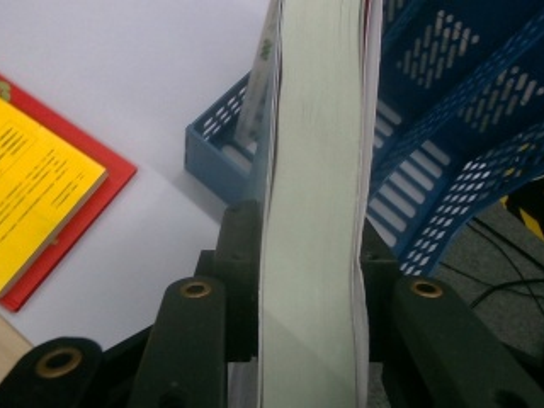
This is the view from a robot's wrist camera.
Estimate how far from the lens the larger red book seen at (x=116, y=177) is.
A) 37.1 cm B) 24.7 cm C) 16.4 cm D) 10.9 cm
A
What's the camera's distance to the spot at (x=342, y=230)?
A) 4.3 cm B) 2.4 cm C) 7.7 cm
C
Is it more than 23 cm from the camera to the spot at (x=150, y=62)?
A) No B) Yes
B
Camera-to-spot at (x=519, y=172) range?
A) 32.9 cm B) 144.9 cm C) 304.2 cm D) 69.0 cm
A
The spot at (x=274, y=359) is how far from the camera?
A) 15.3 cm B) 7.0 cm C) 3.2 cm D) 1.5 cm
B
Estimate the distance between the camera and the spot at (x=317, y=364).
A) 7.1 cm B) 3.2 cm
A
